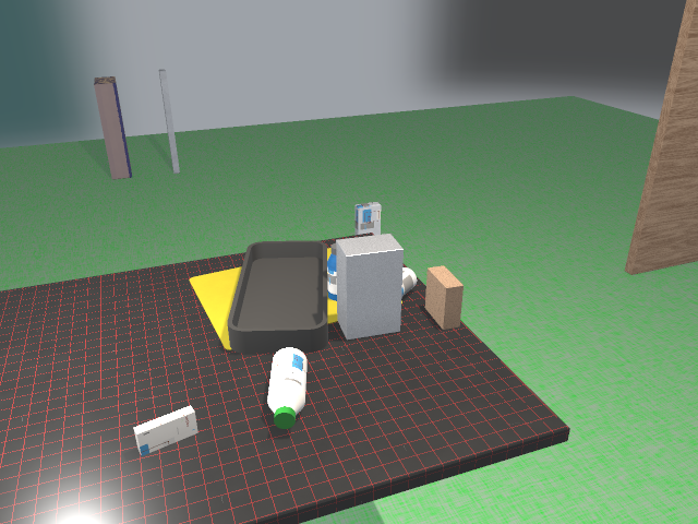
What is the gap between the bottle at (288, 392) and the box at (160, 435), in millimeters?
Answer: 103 millimetres.
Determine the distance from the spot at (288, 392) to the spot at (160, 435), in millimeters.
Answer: 182 millimetres.
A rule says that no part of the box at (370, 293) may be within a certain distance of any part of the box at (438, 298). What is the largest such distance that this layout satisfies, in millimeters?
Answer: 75 millimetres.
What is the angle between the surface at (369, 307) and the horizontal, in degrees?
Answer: 90 degrees.
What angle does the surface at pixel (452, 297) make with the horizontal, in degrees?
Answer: 90 degrees.
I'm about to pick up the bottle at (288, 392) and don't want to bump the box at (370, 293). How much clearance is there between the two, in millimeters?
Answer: 116 millimetres.
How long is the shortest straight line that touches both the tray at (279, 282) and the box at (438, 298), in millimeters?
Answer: 189 millimetres.
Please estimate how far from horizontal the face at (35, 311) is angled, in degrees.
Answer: 0 degrees.
